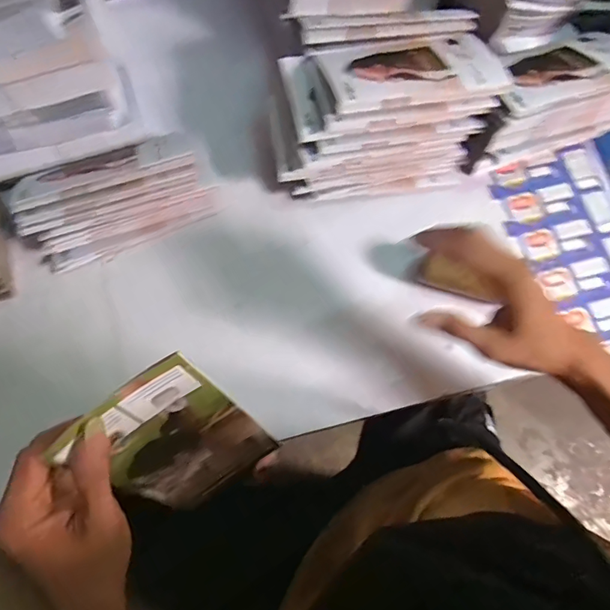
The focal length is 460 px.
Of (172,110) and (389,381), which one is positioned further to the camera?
(172,110)

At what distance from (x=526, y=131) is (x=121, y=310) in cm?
45.7

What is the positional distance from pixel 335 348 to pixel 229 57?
0.371 m

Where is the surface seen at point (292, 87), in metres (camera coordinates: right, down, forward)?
(-0.014, -0.222, 0.483)

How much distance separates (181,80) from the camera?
0.555 m

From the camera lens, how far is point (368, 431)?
68.2 cm

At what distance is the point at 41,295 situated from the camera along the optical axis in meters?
0.480

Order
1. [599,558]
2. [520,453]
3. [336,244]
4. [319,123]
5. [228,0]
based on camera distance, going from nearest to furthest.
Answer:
[599,558], [319,123], [336,244], [228,0], [520,453]

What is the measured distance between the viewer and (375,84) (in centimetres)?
45.1

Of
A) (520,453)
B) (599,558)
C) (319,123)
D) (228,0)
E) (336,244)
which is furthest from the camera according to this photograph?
(520,453)

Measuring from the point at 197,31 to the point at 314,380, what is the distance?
1.482 feet

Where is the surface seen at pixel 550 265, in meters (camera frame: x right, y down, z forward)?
(0.277, -0.045, 0.532)

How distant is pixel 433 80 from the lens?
457mm

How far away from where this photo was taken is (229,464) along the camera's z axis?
1.227 ft

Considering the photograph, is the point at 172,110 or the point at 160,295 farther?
the point at 172,110

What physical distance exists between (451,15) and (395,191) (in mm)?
183

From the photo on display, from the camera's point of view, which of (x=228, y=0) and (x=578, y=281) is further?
(x=228, y=0)

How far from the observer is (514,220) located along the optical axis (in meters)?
0.547

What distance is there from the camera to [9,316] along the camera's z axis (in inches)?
18.45

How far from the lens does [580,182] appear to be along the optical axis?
56.5 centimetres

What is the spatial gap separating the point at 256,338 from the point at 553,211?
37.5 cm

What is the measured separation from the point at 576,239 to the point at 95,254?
53.9 centimetres

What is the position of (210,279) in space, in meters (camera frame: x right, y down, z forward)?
(-0.103, -0.027, 0.502)
